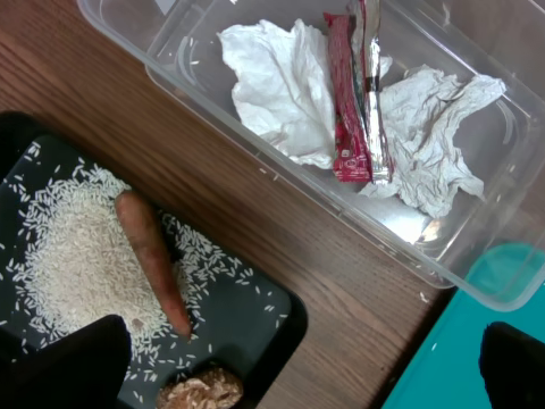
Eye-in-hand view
The lateral correction needed for the carrot is to the left.
To point right at the crumpled napkin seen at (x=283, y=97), the image-frame shift for the gripper is up.
With respect to the fingers, the crumpled napkin is located on the left.
